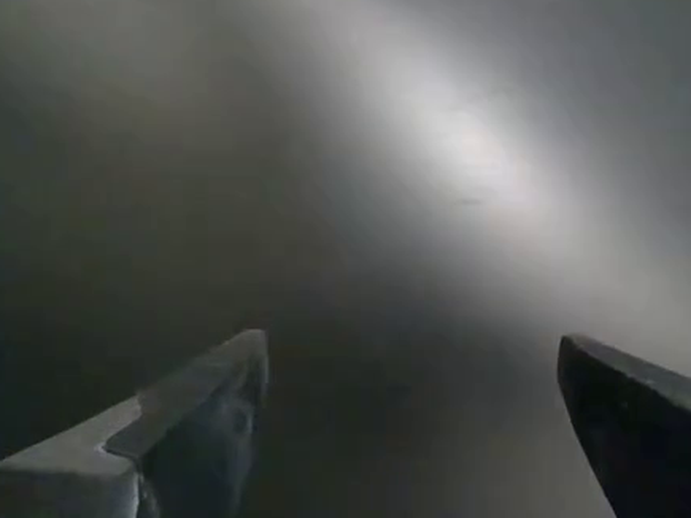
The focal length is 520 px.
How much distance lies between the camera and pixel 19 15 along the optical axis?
20.9 cm

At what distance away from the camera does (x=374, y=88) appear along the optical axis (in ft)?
0.616

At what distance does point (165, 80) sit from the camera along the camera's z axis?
19.9 cm

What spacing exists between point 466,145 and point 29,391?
0.186m

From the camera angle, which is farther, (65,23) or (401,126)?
(65,23)

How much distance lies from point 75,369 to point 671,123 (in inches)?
9.14

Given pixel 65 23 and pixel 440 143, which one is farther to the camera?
pixel 65 23

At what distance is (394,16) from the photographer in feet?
0.620

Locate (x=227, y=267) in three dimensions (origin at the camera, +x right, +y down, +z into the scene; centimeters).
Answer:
(-4.3, 0.3, 19.0)

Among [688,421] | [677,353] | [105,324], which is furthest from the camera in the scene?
[105,324]

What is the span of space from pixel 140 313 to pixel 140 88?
8.6cm

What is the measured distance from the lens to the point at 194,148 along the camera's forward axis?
195 millimetres

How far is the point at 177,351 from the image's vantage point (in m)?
0.190

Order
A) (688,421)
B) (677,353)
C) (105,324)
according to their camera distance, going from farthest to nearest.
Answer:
(105,324) > (677,353) > (688,421)

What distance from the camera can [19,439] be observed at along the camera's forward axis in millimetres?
195

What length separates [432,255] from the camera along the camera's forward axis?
0.181 meters

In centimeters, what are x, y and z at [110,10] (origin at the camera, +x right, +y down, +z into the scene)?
(-9.1, -9.7, 20.4)

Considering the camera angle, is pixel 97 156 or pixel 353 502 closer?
pixel 353 502

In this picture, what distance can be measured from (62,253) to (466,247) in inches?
5.94

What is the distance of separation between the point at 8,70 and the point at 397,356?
0.188 meters

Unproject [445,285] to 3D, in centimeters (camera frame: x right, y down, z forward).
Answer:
(3.5, 0.9, 17.9)

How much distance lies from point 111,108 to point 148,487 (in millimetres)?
175

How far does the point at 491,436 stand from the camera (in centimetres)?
17.4
